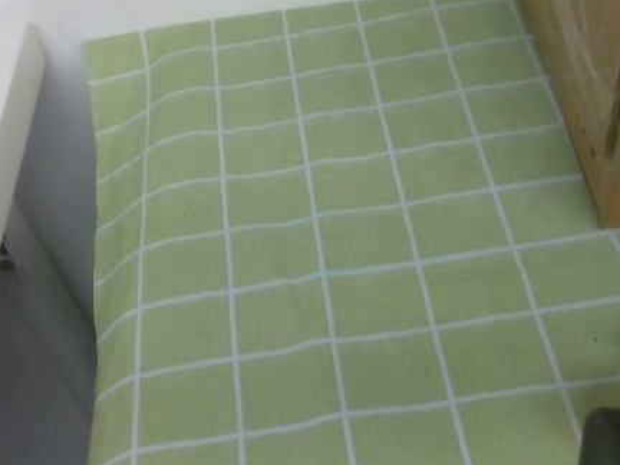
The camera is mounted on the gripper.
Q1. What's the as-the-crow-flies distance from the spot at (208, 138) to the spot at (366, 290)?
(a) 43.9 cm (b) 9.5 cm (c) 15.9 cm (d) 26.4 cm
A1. c

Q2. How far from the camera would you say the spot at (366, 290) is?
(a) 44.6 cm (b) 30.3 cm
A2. a

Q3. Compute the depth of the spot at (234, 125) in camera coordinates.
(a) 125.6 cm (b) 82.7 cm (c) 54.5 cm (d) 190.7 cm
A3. c

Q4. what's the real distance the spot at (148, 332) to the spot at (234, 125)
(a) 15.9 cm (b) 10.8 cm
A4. a

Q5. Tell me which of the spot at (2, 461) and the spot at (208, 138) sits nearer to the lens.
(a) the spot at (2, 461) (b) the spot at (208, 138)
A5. b

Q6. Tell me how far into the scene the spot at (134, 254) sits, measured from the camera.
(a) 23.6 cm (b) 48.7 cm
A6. b

